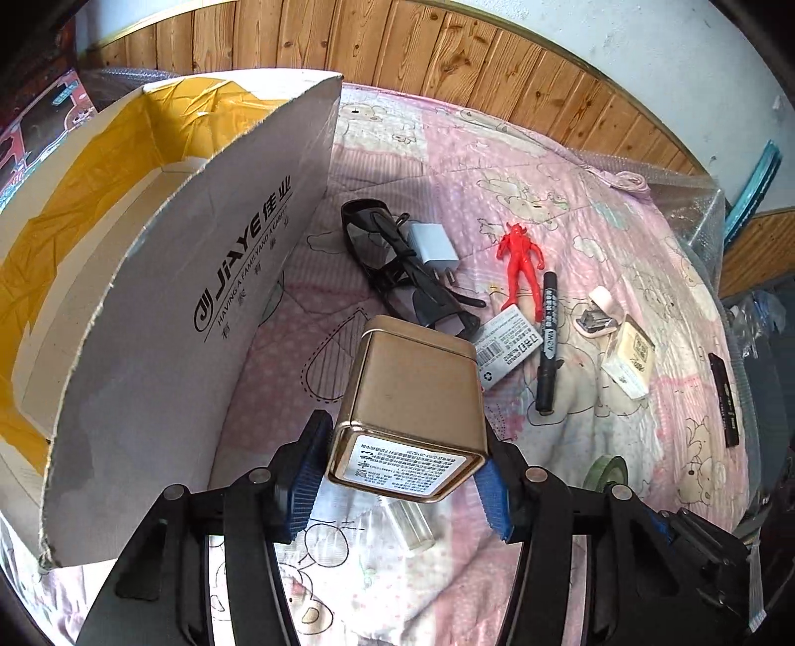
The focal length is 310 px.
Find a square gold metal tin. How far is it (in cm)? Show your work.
Position in the image: (412, 403)
Edge pixels: (344, 394), (486, 435)
Size in the image = √((486 - 344)² + (435 - 394)²) = 148 px
Real size ≈ 4.6 cm
Depth = focal length · real size / size in the image = 310 · 4.6 / 148 = 9.6 cm
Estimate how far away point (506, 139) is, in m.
0.456
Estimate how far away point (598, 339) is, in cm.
25.3
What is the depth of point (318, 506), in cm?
14.6
